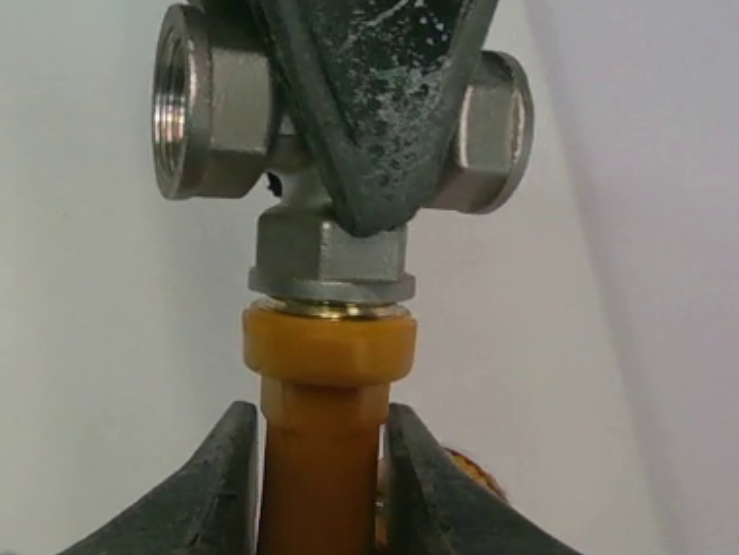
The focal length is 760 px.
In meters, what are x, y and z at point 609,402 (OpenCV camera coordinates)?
(0.214, 0.112, 0.682)

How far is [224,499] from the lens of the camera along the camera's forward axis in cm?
9.3

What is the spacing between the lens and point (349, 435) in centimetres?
11.9

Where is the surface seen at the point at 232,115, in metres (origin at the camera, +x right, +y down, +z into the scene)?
(-0.019, -0.023, 0.108)

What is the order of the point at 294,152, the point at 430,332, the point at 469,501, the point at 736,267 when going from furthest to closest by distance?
the point at 736,267
the point at 430,332
the point at 294,152
the point at 469,501

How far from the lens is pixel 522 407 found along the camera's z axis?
59.0 cm

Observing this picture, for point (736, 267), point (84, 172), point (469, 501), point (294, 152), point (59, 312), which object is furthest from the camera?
point (736, 267)

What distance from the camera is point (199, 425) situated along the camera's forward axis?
39.1cm

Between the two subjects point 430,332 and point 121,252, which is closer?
point 121,252

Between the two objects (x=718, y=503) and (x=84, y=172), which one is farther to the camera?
(x=718, y=503)

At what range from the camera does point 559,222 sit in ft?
2.314

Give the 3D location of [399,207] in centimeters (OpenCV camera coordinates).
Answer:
(0.4, -1.0, 11.2)

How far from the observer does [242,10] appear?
11.6cm

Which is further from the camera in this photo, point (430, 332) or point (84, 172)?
point (430, 332)

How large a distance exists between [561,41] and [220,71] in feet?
2.370

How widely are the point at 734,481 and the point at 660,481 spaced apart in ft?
0.212

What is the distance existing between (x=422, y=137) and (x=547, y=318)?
1.841 feet

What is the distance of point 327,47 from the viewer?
10.1 cm

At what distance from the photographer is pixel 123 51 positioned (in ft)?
1.398

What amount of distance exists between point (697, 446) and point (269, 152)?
665mm

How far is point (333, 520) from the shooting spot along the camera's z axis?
0.392 ft

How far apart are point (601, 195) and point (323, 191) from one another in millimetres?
668
